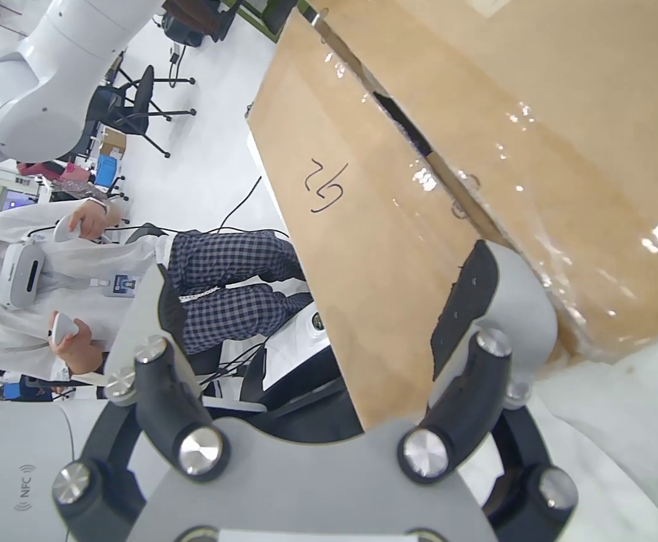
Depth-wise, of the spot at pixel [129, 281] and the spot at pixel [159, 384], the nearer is the spot at pixel [159, 384].
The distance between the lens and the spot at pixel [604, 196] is 0.10 meters.
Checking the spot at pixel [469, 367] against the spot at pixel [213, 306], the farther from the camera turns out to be the spot at pixel [213, 306].
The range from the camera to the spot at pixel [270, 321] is 0.83 meters.
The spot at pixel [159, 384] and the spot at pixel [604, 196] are 0.16 meters apart.
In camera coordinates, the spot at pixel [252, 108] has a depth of 0.30 meters.
